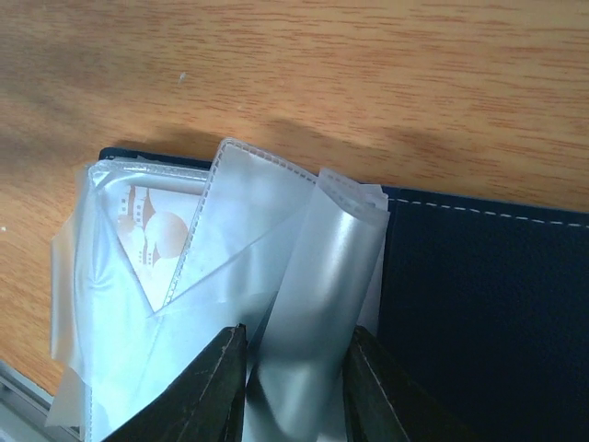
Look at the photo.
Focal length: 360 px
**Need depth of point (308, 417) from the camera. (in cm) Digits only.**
8.1

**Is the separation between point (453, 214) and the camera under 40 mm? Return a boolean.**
False

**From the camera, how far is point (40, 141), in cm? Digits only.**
14.4

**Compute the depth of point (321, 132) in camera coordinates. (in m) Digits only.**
0.096

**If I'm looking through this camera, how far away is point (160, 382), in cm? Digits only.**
10.3

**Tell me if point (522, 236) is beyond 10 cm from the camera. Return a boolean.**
False

